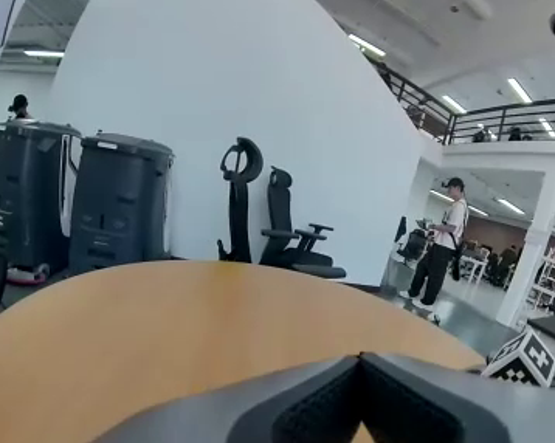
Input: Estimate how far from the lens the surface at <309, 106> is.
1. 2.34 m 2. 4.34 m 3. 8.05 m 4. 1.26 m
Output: 1. 2.34 m
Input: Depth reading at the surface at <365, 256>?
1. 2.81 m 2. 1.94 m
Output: 1. 2.81 m
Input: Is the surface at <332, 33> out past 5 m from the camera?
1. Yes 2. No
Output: 2. No
